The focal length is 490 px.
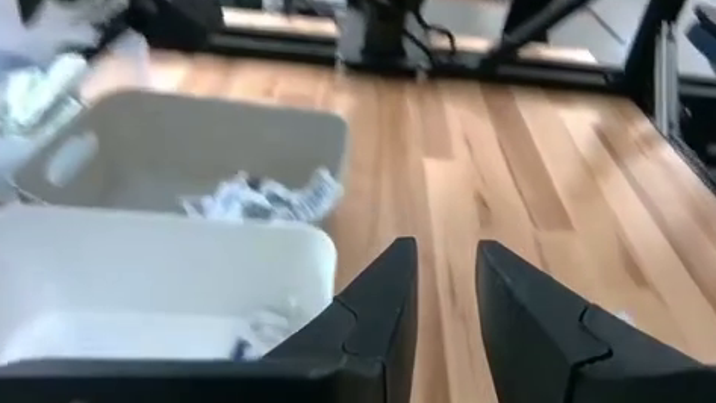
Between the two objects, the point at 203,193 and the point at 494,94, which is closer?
the point at 203,193

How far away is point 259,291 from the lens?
12.46 inches

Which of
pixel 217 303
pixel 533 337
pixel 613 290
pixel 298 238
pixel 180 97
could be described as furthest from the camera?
pixel 180 97

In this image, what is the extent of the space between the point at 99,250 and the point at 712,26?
2.505 meters

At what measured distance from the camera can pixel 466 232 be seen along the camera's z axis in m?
0.416

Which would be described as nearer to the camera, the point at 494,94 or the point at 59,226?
the point at 59,226

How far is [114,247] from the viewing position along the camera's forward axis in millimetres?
298

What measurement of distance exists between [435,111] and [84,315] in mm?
416

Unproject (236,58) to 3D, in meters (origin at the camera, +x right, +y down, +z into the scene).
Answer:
(-0.158, -0.190, 0.661)

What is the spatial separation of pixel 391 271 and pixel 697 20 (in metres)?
2.641

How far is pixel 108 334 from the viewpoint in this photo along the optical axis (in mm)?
314

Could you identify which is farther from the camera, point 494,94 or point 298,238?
point 494,94

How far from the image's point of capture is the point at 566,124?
0.586m

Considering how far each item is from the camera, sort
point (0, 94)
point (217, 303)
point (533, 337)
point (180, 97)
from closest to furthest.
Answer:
point (533, 337) < point (217, 303) < point (180, 97) < point (0, 94)

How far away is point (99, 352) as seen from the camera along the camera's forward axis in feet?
1.001

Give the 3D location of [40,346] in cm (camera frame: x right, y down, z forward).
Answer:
(-18.3, 8.4, 30.7)

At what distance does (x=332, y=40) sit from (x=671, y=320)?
54.7 centimetres

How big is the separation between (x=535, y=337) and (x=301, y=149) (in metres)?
0.359

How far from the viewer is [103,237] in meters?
0.294

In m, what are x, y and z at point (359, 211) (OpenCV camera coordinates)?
(0.002, 0.008, 0.431)

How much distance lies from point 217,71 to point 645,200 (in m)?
0.518

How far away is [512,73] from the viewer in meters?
0.657

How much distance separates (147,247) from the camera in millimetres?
298
